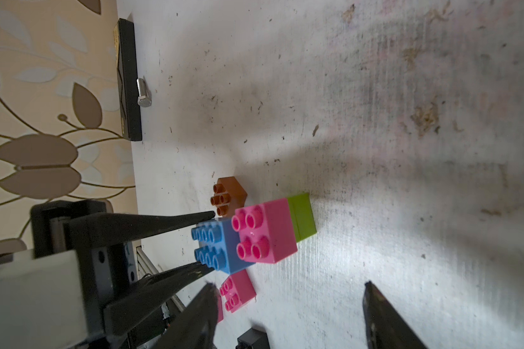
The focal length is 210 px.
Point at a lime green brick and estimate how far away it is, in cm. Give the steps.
Location: (301, 217)
Endpoints: (297, 195), (306, 237)
Span in pixels = √((306 - 297)² + (237 - 195)²) = 43 px
True span ≈ 3.0 cm
Depth = focal length · true span / span in pixels = 210 · 3.0 / 43 = 14.7 cm
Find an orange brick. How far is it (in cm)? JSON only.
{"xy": [228, 194], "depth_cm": 22.0}
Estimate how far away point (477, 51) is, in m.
0.094
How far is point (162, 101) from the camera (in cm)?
36.4
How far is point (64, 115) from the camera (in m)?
0.545
